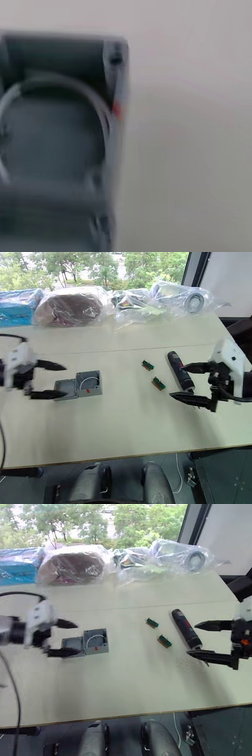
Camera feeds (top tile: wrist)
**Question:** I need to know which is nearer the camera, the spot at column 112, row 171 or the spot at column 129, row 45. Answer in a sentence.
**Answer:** It's the spot at column 112, row 171.

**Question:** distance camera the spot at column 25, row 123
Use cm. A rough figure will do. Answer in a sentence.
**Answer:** Its depth is about 23 centimeters.

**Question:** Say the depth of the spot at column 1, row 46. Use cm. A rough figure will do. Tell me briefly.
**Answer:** Depth: 22 centimeters.

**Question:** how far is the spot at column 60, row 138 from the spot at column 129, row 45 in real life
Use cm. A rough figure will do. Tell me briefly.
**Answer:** About 7 centimeters.

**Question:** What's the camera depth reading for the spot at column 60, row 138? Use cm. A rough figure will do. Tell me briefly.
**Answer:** About 22 centimeters from the camera.

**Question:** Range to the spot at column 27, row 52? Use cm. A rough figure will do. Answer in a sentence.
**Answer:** I'd say 22 centimeters.

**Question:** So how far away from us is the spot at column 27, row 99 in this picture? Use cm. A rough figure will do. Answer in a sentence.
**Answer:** That's 23 centimeters.

